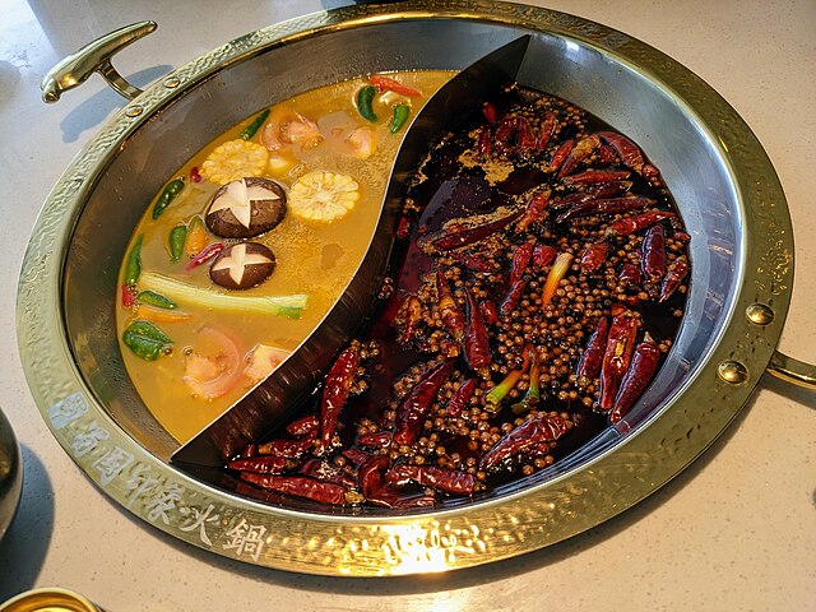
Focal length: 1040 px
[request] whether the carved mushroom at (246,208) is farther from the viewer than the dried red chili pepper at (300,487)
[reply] yes
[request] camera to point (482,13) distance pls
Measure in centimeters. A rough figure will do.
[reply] About 68 cm.
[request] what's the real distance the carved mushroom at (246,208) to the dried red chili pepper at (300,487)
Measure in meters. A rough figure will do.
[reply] Roughly 0.19 m.
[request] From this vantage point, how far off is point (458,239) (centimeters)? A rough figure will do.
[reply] The depth is 61 cm.
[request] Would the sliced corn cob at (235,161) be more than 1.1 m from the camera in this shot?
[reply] no
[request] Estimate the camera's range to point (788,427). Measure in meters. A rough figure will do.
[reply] It's 0.50 m away.
